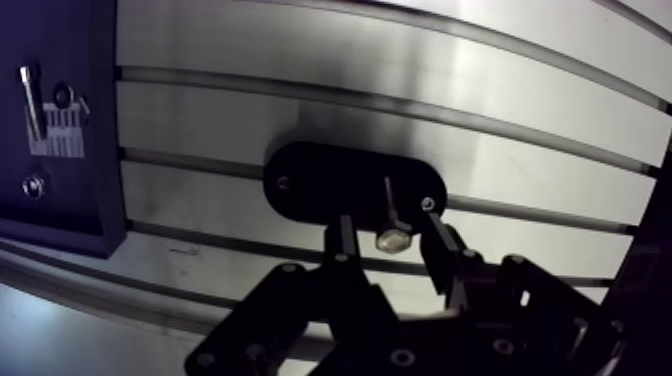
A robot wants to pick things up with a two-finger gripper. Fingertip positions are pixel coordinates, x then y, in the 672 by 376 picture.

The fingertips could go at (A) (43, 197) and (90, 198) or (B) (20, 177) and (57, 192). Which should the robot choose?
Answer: B

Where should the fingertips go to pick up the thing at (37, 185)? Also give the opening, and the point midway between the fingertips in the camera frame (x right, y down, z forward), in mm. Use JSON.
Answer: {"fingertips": [[8, 169], [72, 198]], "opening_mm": 64, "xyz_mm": [-194, -6, 211]}

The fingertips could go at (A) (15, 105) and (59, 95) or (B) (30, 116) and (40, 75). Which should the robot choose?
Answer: A

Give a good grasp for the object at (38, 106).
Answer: [[20, 106], [52, 98]]

